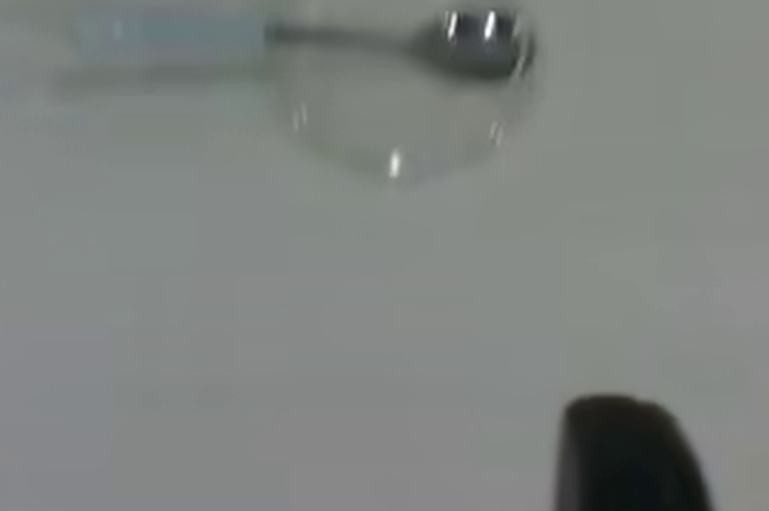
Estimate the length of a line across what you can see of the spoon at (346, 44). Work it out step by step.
Real size ≈ 14.5 cm
Endpoints: (78, 44), (534, 44)
Apparent size = 534 - 78 = 456 px
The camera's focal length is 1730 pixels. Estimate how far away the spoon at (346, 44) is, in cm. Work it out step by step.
Depth = focal length · real size / apparent size = 1730 · 14.5 / 456 = 55.0 cm
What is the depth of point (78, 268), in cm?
51.4
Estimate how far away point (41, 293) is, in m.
0.510
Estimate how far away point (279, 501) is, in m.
0.494
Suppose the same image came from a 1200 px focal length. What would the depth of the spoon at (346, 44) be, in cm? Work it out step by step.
Depth = focal length · real size / apparent size = 1200 · 14.5 / 456 = 38.2 cm
